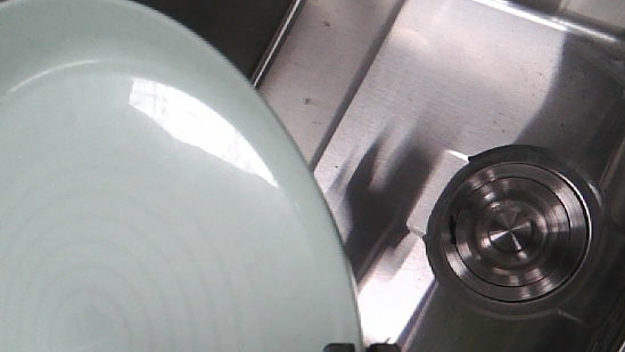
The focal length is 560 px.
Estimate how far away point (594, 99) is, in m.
0.41
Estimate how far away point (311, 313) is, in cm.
12.7
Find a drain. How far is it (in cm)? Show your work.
Position in the image: (509, 228)
Edges: (468, 297), (556, 159)
Span in pixels = √((556 − 468)² + (297 − 159)²) = 164 px
Physical span ≈ 12.0 cm
Depth = focal length × physical span / span in pixels = 560 × 12.0 / 164 = 41.0 cm
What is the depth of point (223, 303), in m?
0.14
